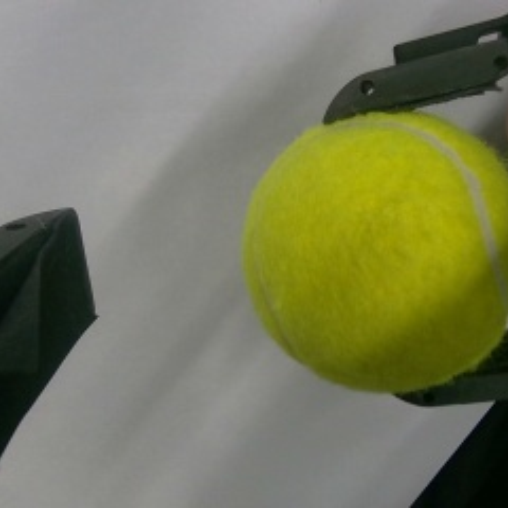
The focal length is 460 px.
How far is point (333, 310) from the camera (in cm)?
8.8
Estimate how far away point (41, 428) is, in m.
0.182
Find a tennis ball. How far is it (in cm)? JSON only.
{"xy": [388, 229], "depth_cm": 8.4}
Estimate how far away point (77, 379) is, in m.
0.181
